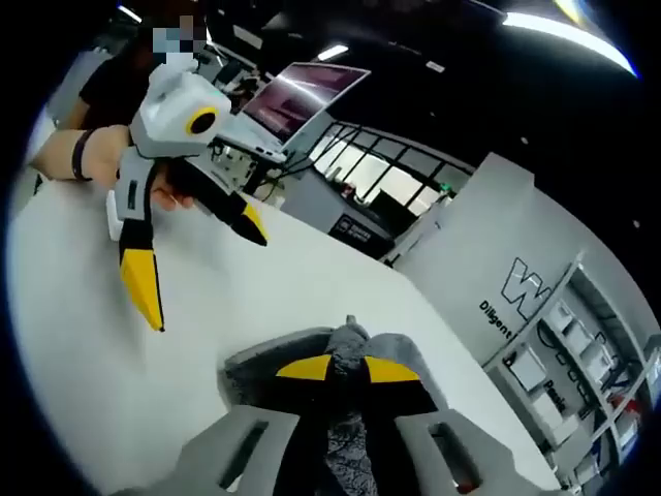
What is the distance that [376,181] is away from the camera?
422.7 cm

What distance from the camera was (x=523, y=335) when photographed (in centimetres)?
124.0

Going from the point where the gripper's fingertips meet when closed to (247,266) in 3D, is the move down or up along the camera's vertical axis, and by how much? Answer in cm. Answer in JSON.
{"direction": "up", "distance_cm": 4.5}

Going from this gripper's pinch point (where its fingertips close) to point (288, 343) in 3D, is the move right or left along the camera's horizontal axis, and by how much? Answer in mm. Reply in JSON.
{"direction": "left", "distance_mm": 60}

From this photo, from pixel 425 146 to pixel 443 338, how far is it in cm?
406.0

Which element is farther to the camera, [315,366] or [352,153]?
[352,153]

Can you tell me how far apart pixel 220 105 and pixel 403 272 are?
2.693 meters

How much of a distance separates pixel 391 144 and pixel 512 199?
10.097ft

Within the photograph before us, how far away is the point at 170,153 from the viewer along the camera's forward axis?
0.117 metres

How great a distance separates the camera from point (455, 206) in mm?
2397

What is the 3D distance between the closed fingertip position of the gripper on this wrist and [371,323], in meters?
0.282

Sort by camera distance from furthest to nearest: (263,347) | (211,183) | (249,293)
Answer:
(249,293), (211,183), (263,347)

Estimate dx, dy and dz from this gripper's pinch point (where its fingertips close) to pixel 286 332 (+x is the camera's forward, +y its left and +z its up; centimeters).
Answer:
(11.2, 7.8, -3.1)

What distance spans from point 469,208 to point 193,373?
2813 millimetres

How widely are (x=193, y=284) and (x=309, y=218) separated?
2297mm

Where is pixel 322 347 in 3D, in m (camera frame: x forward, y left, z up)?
(0.211, 0.022, -0.092)

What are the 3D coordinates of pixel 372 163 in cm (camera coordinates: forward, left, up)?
(446.1, -63.1, 209.2)

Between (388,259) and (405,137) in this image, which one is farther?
(405,137)

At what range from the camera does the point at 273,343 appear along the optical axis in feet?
0.548

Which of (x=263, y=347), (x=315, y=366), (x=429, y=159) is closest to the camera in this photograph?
(x=315, y=366)

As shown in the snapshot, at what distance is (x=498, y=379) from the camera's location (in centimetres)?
152.1

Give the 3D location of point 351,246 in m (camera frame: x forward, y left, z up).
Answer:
(2.389, -0.087, 0.133)

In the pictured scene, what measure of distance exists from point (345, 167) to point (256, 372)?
538.0 centimetres

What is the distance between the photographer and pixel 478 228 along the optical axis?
2.204m

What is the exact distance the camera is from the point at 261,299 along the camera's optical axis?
10.04 inches

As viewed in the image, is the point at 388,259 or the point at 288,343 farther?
the point at 388,259

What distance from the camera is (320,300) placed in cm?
35.0
